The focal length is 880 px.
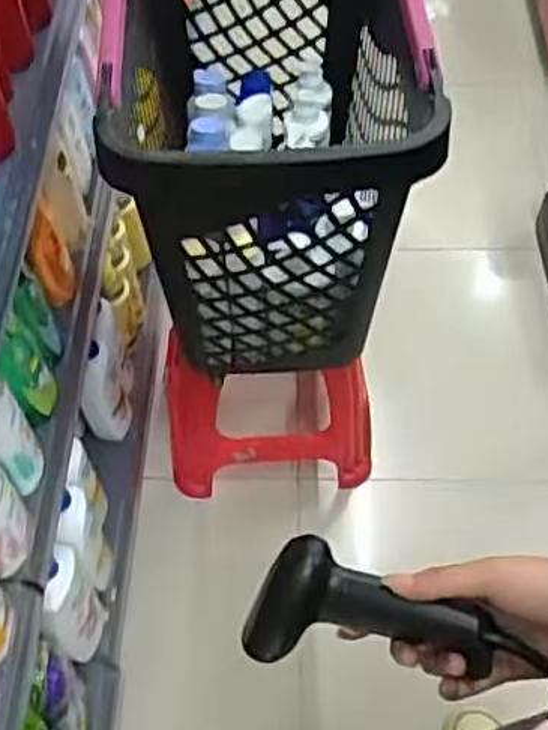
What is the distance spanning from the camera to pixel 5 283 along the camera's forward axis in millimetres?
1054

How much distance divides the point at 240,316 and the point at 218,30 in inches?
18.92

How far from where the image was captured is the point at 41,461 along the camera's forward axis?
115.7cm

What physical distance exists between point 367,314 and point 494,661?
66.3 cm

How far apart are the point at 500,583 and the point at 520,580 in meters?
0.01

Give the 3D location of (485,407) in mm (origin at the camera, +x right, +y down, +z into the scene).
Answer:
(411, 84, 1719)

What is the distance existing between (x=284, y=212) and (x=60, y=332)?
0.43 metres

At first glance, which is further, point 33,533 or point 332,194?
point 33,533

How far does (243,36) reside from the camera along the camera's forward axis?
1341mm

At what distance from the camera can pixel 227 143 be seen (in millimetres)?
1209

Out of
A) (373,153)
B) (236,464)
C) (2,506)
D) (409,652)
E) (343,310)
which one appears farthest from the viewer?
(236,464)

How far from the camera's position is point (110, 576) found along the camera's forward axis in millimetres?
1362

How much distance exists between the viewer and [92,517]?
1.28m

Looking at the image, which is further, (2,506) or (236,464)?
(236,464)

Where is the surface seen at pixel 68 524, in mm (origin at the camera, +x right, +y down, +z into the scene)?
(-289, 225, 1220)

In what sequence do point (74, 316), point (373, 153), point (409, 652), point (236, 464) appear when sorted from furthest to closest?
point (236, 464)
point (74, 316)
point (373, 153)
point (409, 652)

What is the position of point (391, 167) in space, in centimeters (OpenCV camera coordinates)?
(12.3, -20.8, 93.5)

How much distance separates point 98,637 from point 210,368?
1.475ft

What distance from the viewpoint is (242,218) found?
0.97 m

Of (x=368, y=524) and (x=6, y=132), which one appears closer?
(x=6, y=132)

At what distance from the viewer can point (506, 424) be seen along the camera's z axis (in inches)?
67.54

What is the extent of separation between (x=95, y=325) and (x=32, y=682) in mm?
573

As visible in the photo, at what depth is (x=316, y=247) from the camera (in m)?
1.02
